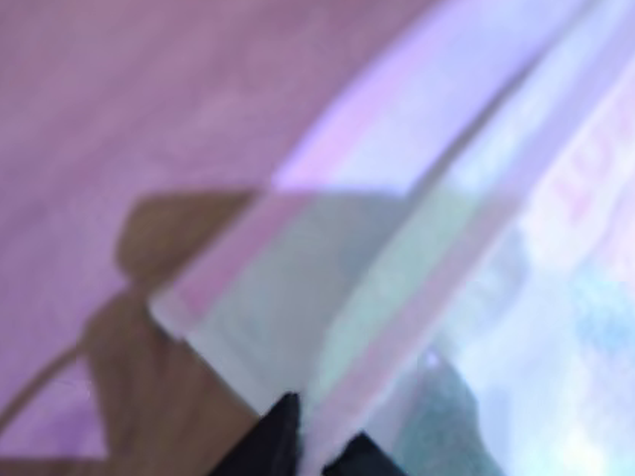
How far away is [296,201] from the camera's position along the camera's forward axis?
0.20 meters

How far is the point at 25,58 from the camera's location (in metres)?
0.23

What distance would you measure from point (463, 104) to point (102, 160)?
0.360 ft

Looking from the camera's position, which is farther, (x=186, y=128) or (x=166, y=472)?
(x=186, y=128)

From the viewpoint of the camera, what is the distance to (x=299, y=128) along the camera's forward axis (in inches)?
8.15

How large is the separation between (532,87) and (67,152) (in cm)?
14.1

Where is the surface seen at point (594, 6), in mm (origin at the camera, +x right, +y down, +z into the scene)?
(81, -67, 210)

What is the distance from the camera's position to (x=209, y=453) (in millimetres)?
181

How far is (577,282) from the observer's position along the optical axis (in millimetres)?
189

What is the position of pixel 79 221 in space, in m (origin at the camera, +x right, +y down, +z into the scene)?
(-0.072, -0.005, 0.206)

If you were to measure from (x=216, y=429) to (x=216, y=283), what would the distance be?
0.04 meters

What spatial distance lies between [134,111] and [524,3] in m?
0.12

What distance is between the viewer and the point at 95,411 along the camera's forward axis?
0.616ft

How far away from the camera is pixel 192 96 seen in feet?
0.70

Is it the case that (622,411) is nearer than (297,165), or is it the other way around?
(622,411)

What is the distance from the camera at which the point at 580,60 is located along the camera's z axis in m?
0.21

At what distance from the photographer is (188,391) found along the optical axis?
0.613ft

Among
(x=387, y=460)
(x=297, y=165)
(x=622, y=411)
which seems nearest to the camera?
(x=387, y=460)

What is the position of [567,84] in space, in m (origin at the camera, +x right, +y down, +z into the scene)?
(0.071, -0.044, 0.205)

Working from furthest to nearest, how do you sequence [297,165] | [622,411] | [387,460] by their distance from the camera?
[297,165], [622,411], [387,460]

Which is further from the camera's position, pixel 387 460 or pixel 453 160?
pixel 453 160

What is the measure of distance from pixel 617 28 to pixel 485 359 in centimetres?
10.5

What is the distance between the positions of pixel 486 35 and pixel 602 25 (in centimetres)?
3.3
